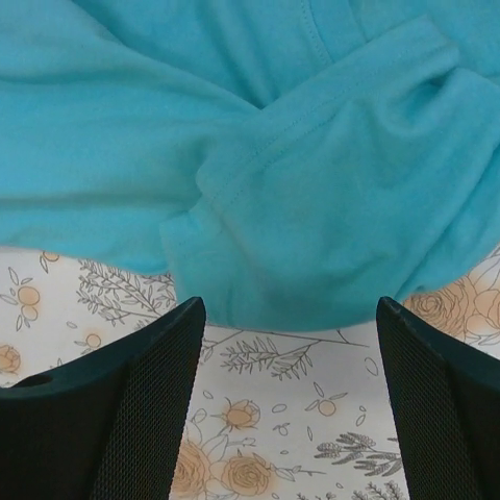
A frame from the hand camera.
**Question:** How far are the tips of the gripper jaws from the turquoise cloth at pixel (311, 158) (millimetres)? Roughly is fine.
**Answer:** 60 millimeters

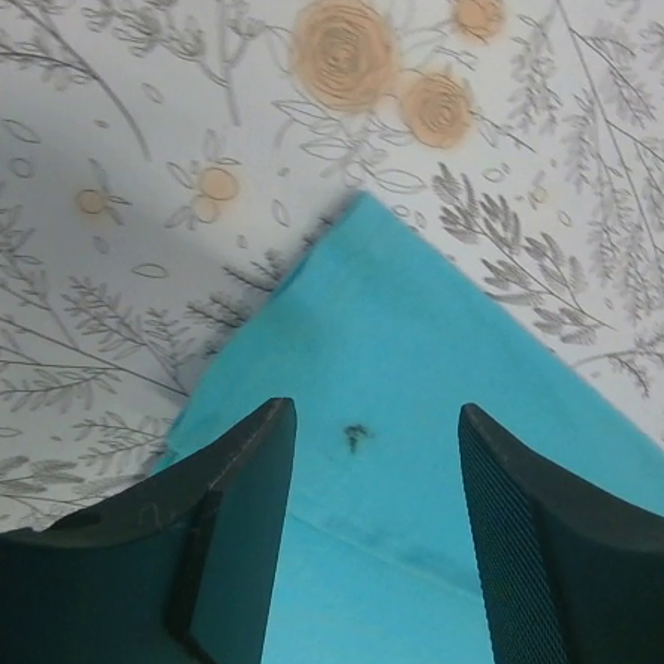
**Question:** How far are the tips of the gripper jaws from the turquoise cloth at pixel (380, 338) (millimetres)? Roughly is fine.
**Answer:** 92 millimeters

